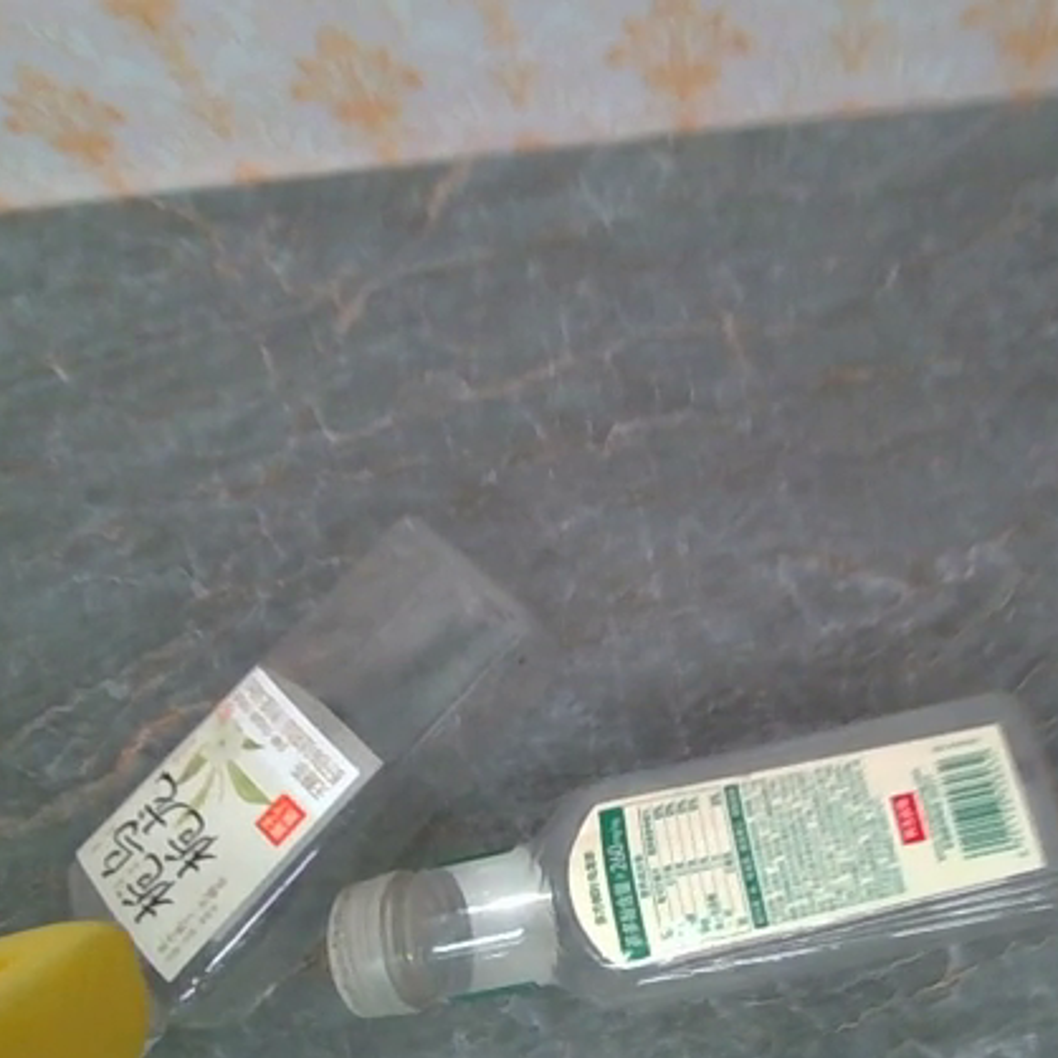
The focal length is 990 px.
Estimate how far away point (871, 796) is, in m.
0.252
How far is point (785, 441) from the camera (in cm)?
37.1
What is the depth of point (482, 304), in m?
0.418
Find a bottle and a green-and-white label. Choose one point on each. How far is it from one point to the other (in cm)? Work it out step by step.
Bottle: pixel (869, 841), depth ~ 24.9 cm
Green-and-white label: pixel (790, 849), depth ~ 25.2 cm
Gap across the image ~ 1.9 cm
Depth gap = 25.2 - 24.9 = 0.3 cm
Distance = sqrt(gap across the image**2 + depth gap**2) = sqrt(1.9**2 + 0.3**2) = 1.9 cm
